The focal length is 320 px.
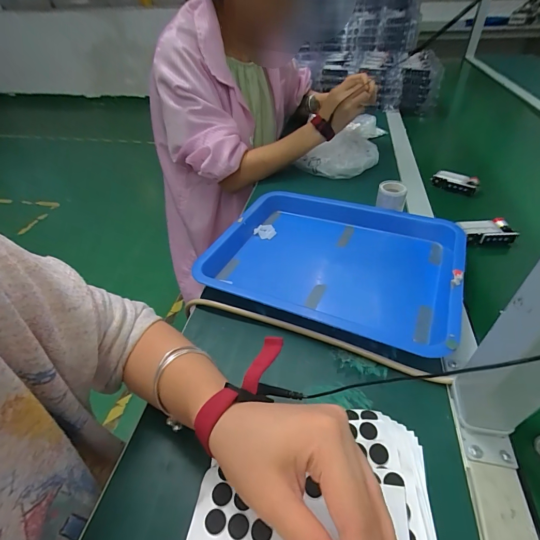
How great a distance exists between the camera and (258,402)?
0.21m

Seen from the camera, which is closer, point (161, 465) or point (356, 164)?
point (161, 465)

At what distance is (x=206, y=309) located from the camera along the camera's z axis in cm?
41.9

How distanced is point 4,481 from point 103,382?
101mm

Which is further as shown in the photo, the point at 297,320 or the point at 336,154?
the point at 336,154

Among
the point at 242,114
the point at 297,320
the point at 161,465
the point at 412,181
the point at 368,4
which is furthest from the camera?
the point at 368,4

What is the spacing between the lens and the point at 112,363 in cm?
29.4

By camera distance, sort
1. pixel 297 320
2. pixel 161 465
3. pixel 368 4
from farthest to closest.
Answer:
pixel 368 4 → pixel 297 320 → pixel 161 465

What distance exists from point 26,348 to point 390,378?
322 mm

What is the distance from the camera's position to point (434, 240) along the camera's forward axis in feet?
1.61

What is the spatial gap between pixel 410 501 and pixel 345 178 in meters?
0.57

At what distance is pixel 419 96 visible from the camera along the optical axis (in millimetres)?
960

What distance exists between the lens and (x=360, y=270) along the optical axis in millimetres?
458

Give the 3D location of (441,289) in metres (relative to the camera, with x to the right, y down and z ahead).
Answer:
(0.225, 0.025, 0.423)

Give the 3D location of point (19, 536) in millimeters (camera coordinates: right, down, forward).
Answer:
(-162, 172, 209)

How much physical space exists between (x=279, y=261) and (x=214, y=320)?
0.13m

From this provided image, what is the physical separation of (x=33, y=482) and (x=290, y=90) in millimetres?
959

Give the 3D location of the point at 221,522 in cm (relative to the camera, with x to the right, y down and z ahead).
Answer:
(-3.5, 18.3, 23.3)

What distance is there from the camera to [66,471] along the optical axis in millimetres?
251

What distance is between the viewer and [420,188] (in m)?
0.80

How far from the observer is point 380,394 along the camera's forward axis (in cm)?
32.3

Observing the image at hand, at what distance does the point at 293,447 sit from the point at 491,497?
20.7cm

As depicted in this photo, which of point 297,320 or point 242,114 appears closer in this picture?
point 297,320
